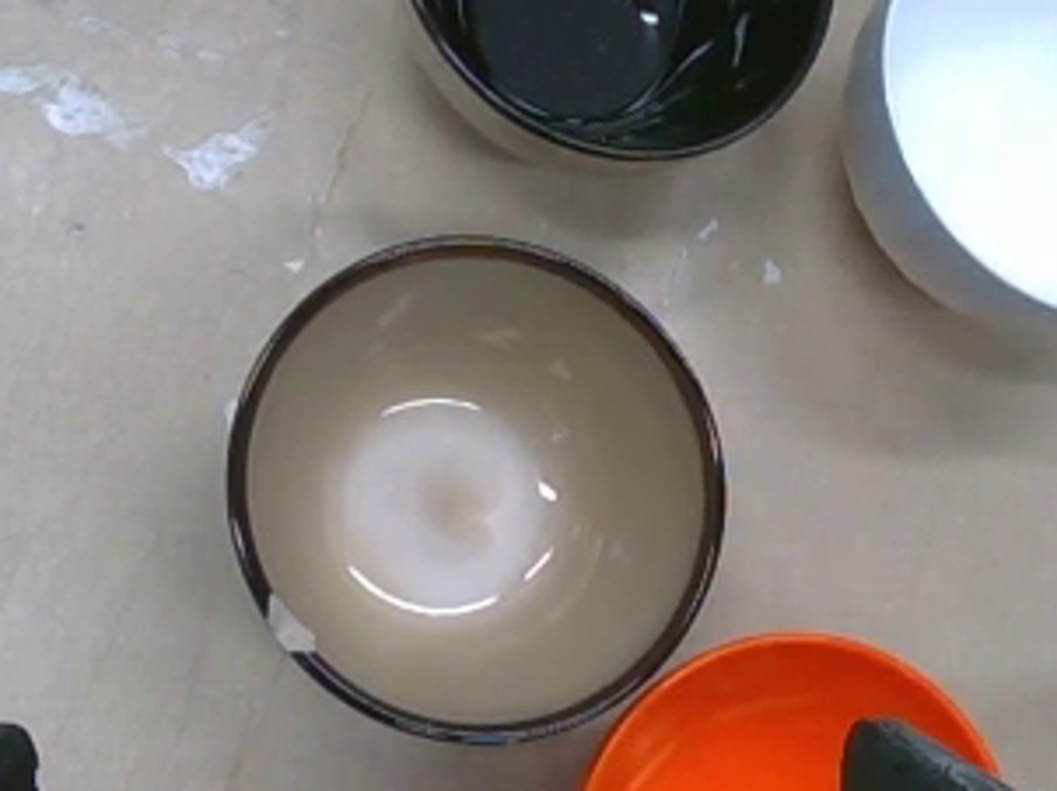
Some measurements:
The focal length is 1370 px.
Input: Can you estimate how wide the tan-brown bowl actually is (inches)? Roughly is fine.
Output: Around 4 in, I'd say.
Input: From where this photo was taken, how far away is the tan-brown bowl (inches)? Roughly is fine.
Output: That's 14 in.
